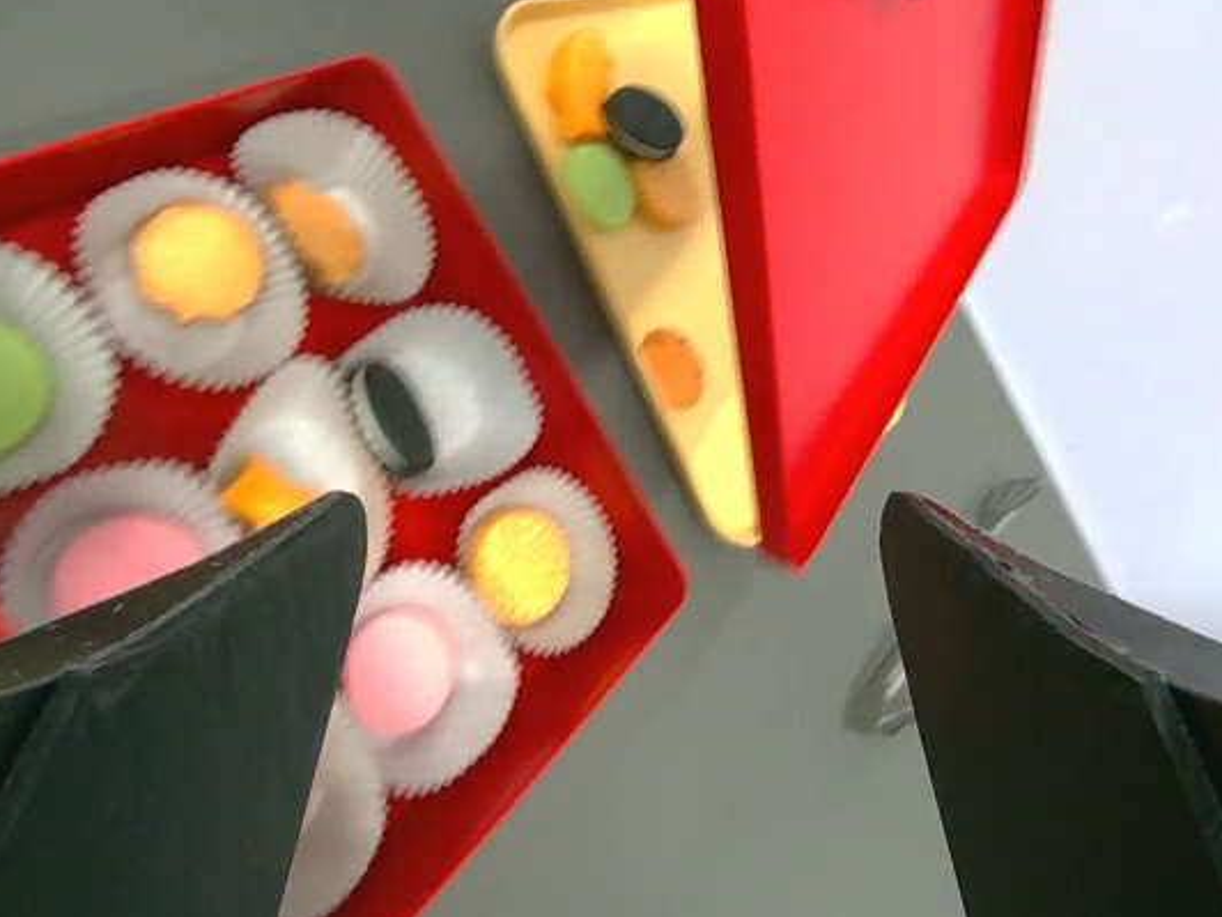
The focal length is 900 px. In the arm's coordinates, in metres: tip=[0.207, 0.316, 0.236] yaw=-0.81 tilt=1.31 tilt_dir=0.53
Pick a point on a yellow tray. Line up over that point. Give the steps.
Yellow tray: pixel (639, 276)
Where the gripper would land: (202, 615)
Offset right in the picture ≈ 0.188 m
Offset up in the picture ≈ 0.188 m
Picture right, in the arm's axes = (cos(yaw), sin(yaw)) = (cos(-0.81), sin(-0.81)) = (0.689, -0.724)
Picture up, in the arm's axes = (-sin(yaw), cos(yaw)) = (0.724, 0.689)
Move = offset right × picture right + offset up × picture up = 0.188 × (0.689, -0.724) + 0.188 × (0.724, 0.689) = (0.266, -0.007) m
Goal = tip + move = (0.207, 0.316) + (0.266, -0.007) = (0.473, 0.309) m
Length of the move = √(0.266² + (-0.007)²) = 0.266 m
Already lined up (within 0.02 m)? 0.266 ≥ 0.02, so no
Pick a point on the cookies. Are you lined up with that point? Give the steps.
Cookies: pixel (120, 564)
Where the gripper would land: (202, 615)
Offset right in the picture ≈ -0.030 m
Offset up in the picture ≈ 0.012 m
Picture right, in the arm's axes = (cos(yaw), sin(yaw)) = (cos(-0.81), sin(-0.81)) = (0.689, -0.724)
Picture up, in the arm's axes = (-sin(yaw), cos(yaw)) = (0.724, 0.689)
Move = offset right × picture right + offset up × picture up = -0.030 × (0.689, -0.724) + 0.012 × (0.724, 0.689) = (-0.012, 0.030) m
Goal = tip + move = (0.207, 0.316) + (-0.012, 0.030) = (0.195, 0.346) m
Length of the move = √((-0.012)² + 0.030²) = 0.032 m
Lined up (within 0.02 m)? 0.032 ≥ 0.02, so no
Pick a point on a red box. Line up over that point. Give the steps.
Red box: pixel (460, 265)
Where the gripper would land: (202, 615)
Offset right in the picture ≈ 0.065 m
Offset up in the picture ≈ 0.140 m
Picture right, in the arm's axes = (cos(yaw), sin(yaw)) = (cos(-0.81), sin(-0.81)) = (0.689, -0.724)
Picture up, in the arm's axes = (-sin(yaw), cos(yaw)) = (0.724, 0.689)
Move = offset right × picture right + offset up × picture up = 0.065 × (0.689, -0.724) + 0.140 × (0.724, 0.689) = (0.146, 0.049) m
Goal = tip + move = (0.207, 0.316) + (0.146, 0.049) = (0.353, 0.365) m
Length of the move = √(0.146² + 0.049²) = 0.154 m
Already lined up (within 0.02 m)? 0.154 ≥ 0.02, so no
